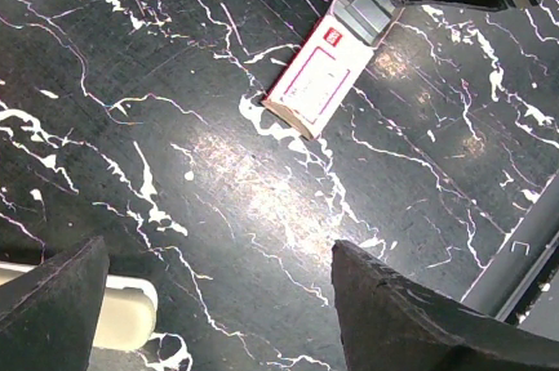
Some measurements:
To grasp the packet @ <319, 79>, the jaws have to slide right.
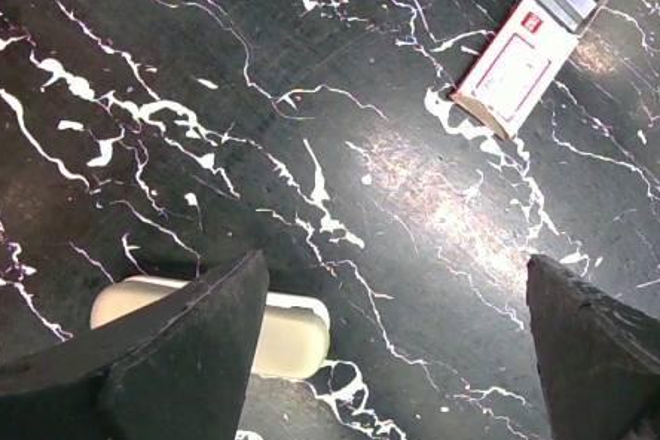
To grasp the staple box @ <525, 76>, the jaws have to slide right.
